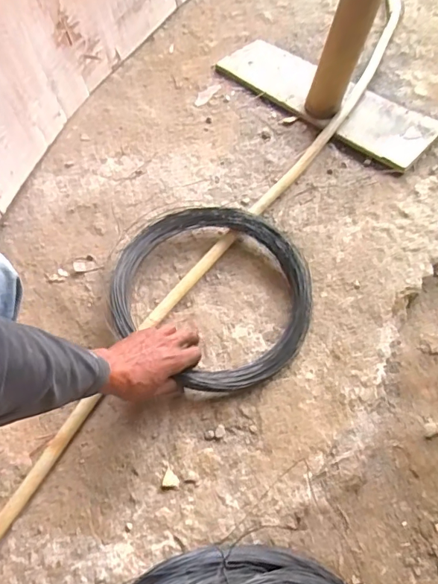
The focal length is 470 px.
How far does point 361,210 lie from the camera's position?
84.4 cm

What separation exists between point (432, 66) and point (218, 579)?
3.623 feet

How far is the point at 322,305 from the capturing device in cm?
74.5

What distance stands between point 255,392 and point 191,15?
95.2cm

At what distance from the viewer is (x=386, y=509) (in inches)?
25.53

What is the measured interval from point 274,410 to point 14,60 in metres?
0.696

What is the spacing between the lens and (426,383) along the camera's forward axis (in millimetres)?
729

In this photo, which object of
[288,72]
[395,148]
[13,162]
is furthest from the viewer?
[288,72]

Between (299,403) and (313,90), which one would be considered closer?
(299,403)

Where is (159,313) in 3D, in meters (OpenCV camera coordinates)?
(-0.091, 0.033, 0.727)

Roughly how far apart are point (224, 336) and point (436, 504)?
0.385 metres

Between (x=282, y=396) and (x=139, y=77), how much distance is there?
0.754 meters

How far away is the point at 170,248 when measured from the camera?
0.796m

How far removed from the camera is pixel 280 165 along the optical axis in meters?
0.897

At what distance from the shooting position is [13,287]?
0.456 metres

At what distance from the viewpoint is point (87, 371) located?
49.0 centimetres

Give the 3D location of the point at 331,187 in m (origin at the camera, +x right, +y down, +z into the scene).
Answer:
(0.208, -0.193, 0.872)

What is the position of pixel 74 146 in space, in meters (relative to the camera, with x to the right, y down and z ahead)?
(-0.276, -0.277, 0.903)

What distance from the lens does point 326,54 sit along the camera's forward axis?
2.797ft

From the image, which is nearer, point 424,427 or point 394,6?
point 424,427

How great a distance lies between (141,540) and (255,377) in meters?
0.251

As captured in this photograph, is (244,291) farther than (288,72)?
No

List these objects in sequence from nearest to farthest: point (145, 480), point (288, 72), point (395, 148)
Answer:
1. point (145, 480)
2. point (395, 148)
3. point (288, 72)
